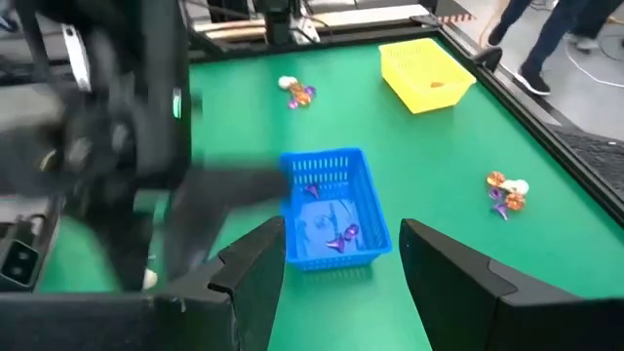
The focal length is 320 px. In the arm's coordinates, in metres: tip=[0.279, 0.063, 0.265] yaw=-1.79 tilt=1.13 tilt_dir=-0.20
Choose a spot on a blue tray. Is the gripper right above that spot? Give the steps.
Blue tray: pixel (331, 200)
Going straight down, the gripper lands: below the picture
Error right in the picture ~ 0.001 m
Error up in the picture ~ 0.215 m
Picture right, in the arm's axes = (cos(yaw), sin(yaw)) = (cos(-1.79), sin(-1.79)) = (-0.217, -0.976)
Picture up, in the arm's axes = (-sin(yaw), cos(yaw)) = (0.976, -0.217)
Move = error right * picture right + error up * picture up = 0.001 * (-0.217, -0.976) + 0.215 * (0.976, -0.217) = (0.210, -0.048) m
Goal = tip + move = (0.279, 0.063) + (0.210, -0.048) = (0.489, 0.015) m
Distance to move = sqrt(0.210**2 + (-0.048)**2) = 0.215 m
Lined up (within 0.02 m)? 0.215 >= 0.02, so no
